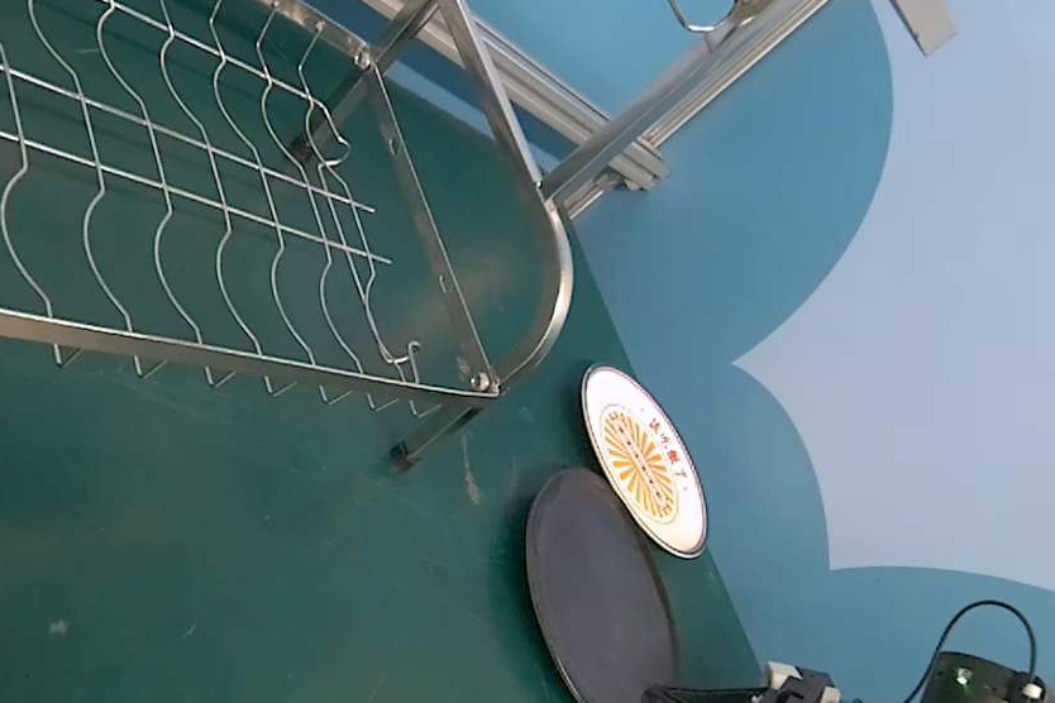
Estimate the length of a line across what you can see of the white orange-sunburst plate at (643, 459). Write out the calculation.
Physical span: about 17.1 cm
Edge pixels: (588, 372), (701, 549)
Apparent span = sqrt((701 - 588)^2 + (549 - 372)^2) = 210 px
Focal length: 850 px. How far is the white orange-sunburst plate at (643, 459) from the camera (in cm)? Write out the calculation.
Distance = focal length * physical span / apparent span = 850 * 17.1 / 210 = 69.2 cm
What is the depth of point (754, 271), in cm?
83.4
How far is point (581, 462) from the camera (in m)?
0.664
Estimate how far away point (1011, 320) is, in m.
0.711
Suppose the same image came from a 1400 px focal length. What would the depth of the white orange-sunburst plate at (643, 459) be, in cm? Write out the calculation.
Distance = focal length * physical span / apparent span = 1400 * 17.1 / 210 = 114.0 cm
